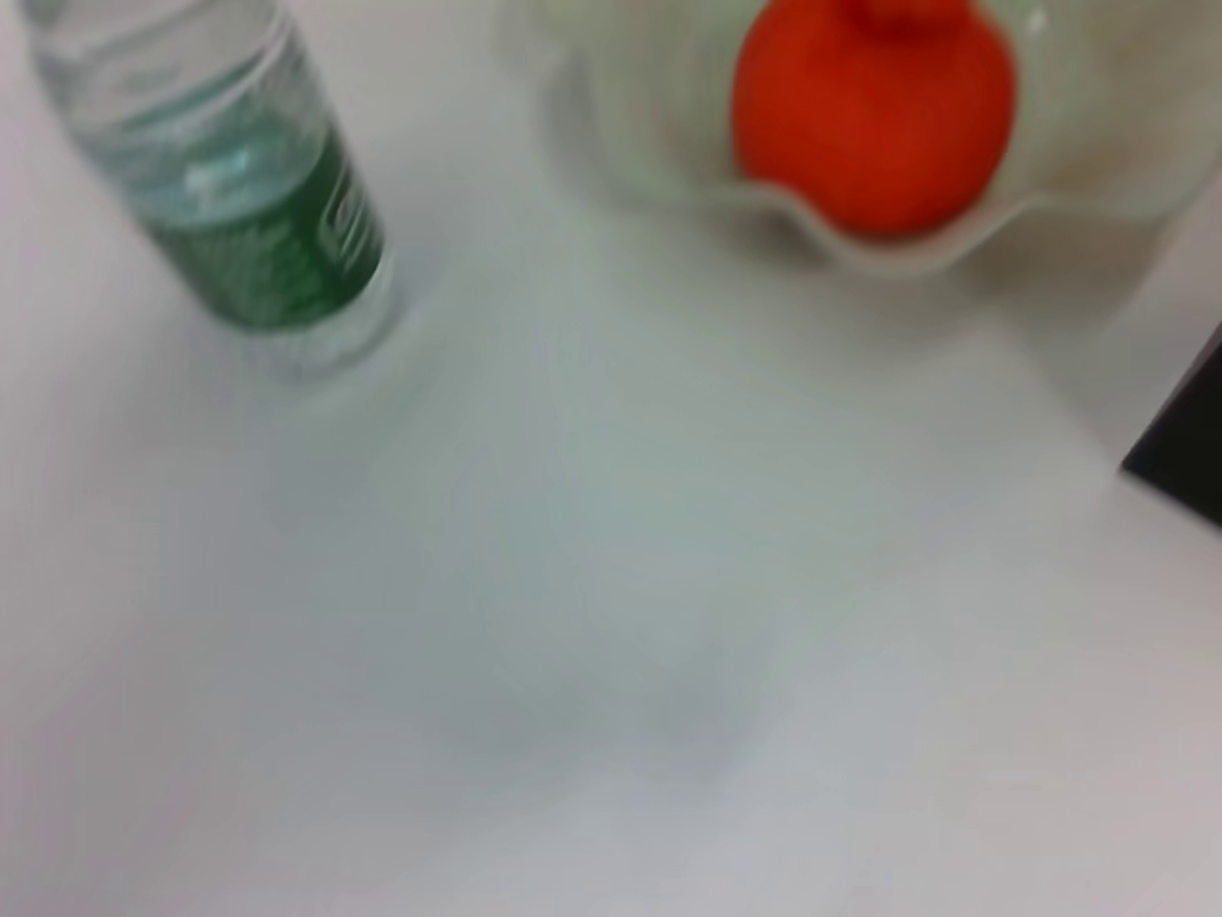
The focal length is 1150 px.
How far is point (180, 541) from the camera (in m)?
0.34
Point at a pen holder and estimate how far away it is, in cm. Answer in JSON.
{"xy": [1184, 440], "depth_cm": 29.8}
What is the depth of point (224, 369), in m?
0.36
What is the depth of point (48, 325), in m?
0.37
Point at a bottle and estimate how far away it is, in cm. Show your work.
Position in the image: (247, 190)
Opposite edges: (127, 206), (334, 117)
Apparent span = √((334 - 127)² + (206 - 117)²) = 225 px
True span ≈ 5.4 cm
Depth = focal length · true span / apparent span = 1150 · 5.4 / 225 = 27.6 cm
